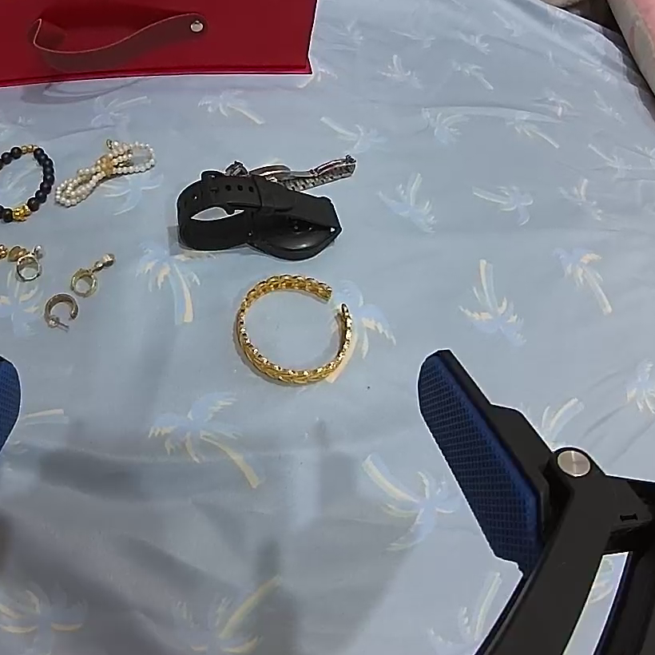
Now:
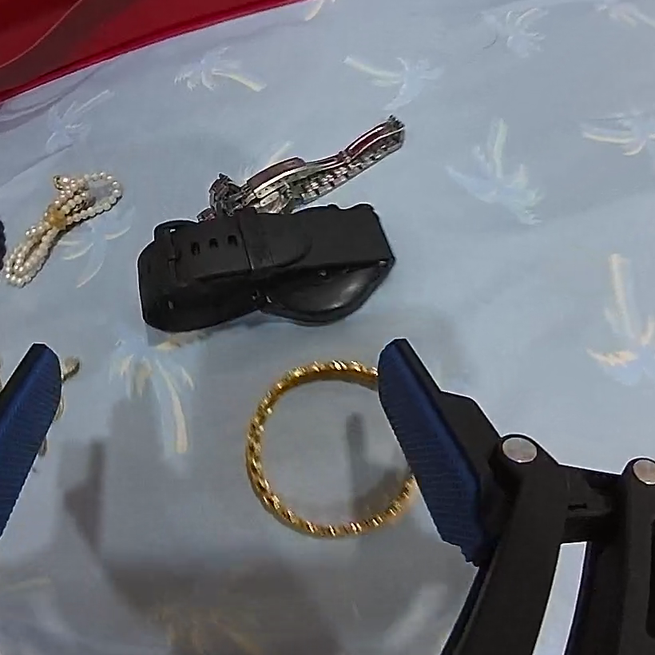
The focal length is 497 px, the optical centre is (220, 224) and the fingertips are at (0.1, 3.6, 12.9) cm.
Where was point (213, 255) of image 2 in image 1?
[238, 194]
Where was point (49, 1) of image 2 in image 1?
[123, 19]
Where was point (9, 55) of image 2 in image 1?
[81, 47]
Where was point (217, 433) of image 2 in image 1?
[215, 313]
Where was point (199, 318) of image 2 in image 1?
[211, 243]
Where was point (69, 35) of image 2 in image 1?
[130, 49]
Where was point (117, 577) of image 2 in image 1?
[129, 405]
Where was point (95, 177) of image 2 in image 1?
[140, 146]
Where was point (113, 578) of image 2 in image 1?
[124, 406]
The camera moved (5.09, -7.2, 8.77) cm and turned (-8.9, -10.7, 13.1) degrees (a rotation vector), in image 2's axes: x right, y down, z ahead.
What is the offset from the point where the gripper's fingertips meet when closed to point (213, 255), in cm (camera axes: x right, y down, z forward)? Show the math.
In image 1: (238, 194)
Lens distortion: small
Corrected for the turn = (238, 194) rotated by (8.9, 10.7, -13.1) degrees = (317, 100)
Parallax in y = 100 - 255 = -155 px
Pixels from centre = 100 - 224 = -124 px
Depth = (focal length * move down - pixels from centre * move ahead) / parallax = (497 * (-7.2) - (-124) * 8.77) / (-155) = (-3578.4 - (-1087.48)) / (-155) = -2490.92 / (-155) = 16.1 cm
Right of the camera = (x - centre x) * depth / focal length = (213 - 220) * 16.1 / 497 = -0.2 cm
Down from the camera = (y - centre y) * depth / focal length = (255 - 224) * 16.1 / 497 = 1.0 cm
Offset = (right, down, depth) - fingertips = (-0.2, 1.0, 16.1) - (0.1, 3.6, 12.9) = (-0.3, -2.6, 3.2) cm
Would closing now pinch that exact spot? no
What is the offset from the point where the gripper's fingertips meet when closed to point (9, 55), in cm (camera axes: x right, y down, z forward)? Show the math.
In image 1: (81, 47)
Lens distortion: large, but it mostly cancels out here
Corrected for the turn = (81, 47) rotated by (8.9, 10.7, -13.1) degrees = (125, -8)
Parallax in x = 125 - 9 = 116 px
Pixels from centre = 125 - 220 = -95 px
Depth = (focal length * move right - pixels from centre * move ahead) / parallax = (497 * 5.09 - (-95) * 8.77) / 116 = (2529.73 - (-833.15)) / 116 = 3362.88 / 116 = 29.0 cm
Right of the camera ~ -13.8 cm
Down from the camera ~ -11.0 cm
Offset = (right, down, depth) - fingertips = (-13.8, -11.0, 29.0) - (0.1, 3.6, 12.9) = (-13.9, -14.6, 16.1) cm
Would closing now pinch that exact spot? no
